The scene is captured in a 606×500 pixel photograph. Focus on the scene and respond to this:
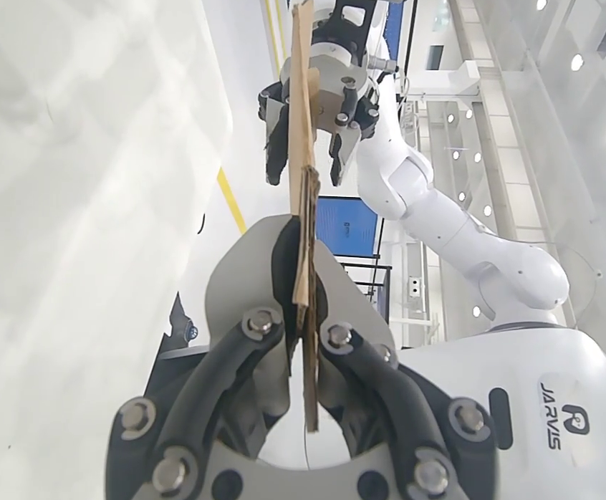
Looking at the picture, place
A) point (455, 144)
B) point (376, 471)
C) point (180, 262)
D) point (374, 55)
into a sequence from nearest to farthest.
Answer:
point (376, 471) < point (374, 55) < point (180, 262) < point (455, 144)

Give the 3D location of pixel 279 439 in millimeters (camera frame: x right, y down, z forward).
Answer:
(-36, 281, 505)

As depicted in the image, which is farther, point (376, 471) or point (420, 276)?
point (420, 276)

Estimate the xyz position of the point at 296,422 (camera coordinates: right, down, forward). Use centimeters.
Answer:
(-0.9, 25.6, 50.8)

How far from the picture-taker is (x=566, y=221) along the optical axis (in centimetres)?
433.5

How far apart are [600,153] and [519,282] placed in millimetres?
4658

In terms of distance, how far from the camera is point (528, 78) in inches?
187.03

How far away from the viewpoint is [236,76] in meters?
2.237

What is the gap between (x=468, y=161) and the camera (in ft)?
18.961

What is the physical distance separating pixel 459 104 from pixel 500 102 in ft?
2.530

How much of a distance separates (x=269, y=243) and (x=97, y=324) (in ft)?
1.015

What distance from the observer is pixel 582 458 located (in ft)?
1.162

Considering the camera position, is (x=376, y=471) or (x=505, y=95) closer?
(x=376, y=471)

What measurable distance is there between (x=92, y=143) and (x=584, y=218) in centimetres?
521.5

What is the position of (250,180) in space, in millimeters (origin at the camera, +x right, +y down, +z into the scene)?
(-401, -532, 2610)

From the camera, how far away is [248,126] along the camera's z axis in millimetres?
2525

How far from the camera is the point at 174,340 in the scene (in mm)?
955

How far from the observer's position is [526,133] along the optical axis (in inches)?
192.90

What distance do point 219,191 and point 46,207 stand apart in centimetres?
186.8

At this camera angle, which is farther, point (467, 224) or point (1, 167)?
point (467, 224)

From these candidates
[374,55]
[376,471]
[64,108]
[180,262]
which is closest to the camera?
[376,471]

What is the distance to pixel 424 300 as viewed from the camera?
17.179 feet

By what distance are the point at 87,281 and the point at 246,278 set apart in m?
0.290
